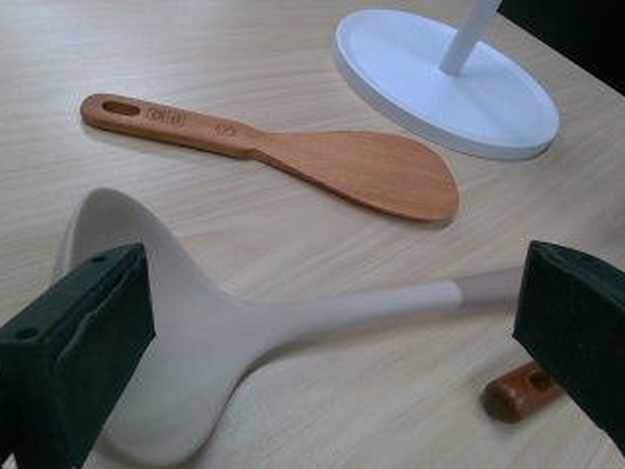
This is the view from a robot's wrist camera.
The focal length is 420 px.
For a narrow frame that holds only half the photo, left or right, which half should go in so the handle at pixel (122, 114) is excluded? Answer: Right.
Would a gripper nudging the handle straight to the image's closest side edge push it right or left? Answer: Left.
